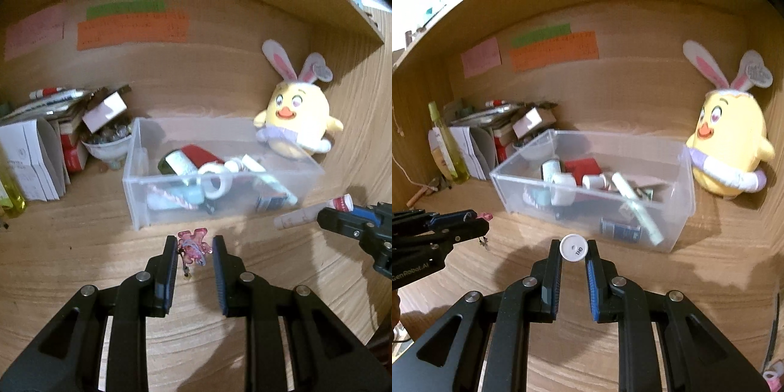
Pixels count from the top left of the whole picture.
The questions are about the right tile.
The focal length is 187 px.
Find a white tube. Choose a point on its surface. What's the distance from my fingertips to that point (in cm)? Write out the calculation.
Where the fingertips would meet: pixel (572, 251), depth ≈ 12.9 cm
White tube: pixel (573, 247), depth ≈ 11.4 cm
Forward = object depth − fingertip depth = 11.4 − 12.9 = -1.5 cm
Right of the fingertips ≈ 0.1 cm
Down from the fingertips ≈ -0.7 cm
Straight-line distance = √(forward² + right² + down²) = √((-1.5)² + 0.1² + (-0.7)²) = 1.7 cm
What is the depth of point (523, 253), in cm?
23.1
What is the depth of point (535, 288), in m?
0.07
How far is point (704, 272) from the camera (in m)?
0.16
